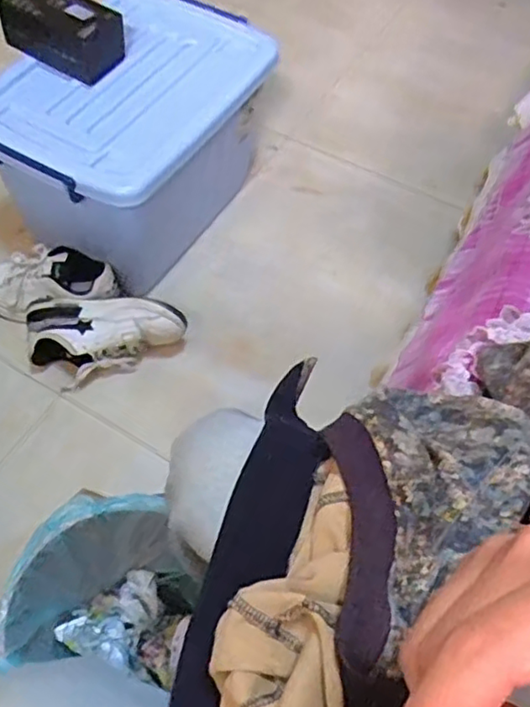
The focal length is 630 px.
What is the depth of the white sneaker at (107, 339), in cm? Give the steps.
Edges: (28, 345), (186, 331)
Physical size across the line of sight ~ 27.4 cm
Size in the image = sqrt((186 - 28)**2 + (345 - 331)**2) = 159 px
Depth = focal length * physical size / size in the image = 630 * 27.4 / 159 = 108.6 cm
